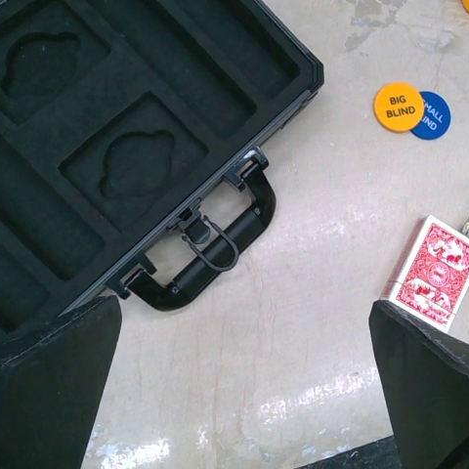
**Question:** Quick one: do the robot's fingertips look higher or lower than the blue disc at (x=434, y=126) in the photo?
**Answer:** In the photo, the robot's fingertips appear lower than the blue disc at (x=434, y=126).

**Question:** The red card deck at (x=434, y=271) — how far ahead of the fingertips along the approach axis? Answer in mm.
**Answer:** 154 mm in the pointing direction.

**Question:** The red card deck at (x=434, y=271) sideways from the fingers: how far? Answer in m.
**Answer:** 0.163 m right to line up with the red card deck at (x=434, y=271).

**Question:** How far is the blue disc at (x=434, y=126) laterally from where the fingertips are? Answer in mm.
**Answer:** 175 mm right, more or less.

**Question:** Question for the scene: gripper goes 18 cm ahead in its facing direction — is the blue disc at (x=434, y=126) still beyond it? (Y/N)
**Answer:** Y.

